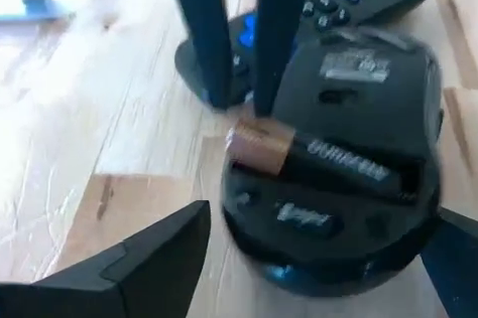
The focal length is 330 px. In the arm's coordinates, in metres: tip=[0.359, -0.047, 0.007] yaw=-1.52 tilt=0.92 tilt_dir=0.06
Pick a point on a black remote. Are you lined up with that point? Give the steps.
Black remote: pixel (352, 0)
Spot straight below the gripper: (309, 215)
Offset right in the picture: about 0.026 m
Offset up in the picture: about 0.110 m
Picture right, in the arm's axes = (cos(yaw), sin(yaw)) = (cos(-1.52), sin(-1.52)) = (0.051, -0.999)
Picture up, in the arm's axes = (-sin(yaw), cos(yaw)) = (0.999, 0.051)
Move = offset right * picture right + offset up * picture up = 0.026 * (0.051, -0.999) + 0.110 * (0.999, 0.051) = (0.111, -0.020) m
Target = tip + move = (0.359, -0.047) + (0.111, -0.020) = (0.470, -0.067) m
Distance to move = sqrt(0.111^2 + (-0.020)^2) = 0.113 m
Lined up (within 0.02 m)? 0.113 >= 0.02, so no
